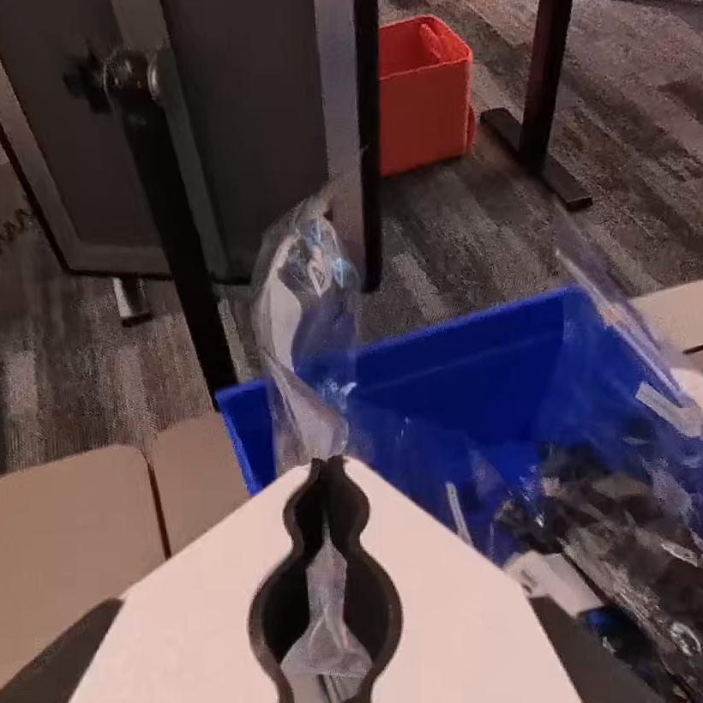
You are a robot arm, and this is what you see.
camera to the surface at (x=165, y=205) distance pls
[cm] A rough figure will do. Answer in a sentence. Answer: The z-distance from the camera to the surface at (x=165, y=205) is 47 centimetres.
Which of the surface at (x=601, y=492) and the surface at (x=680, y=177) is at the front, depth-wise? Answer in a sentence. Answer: The surface at (x=601, y=492) and the surface at (x=680, y=177) differ in depth, and the closer of them is the surface at (x=601, y=492).
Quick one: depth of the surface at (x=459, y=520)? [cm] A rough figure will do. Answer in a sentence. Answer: The z-distance from the camera to the surface at (x=459, y=520) is 35 centimetres.
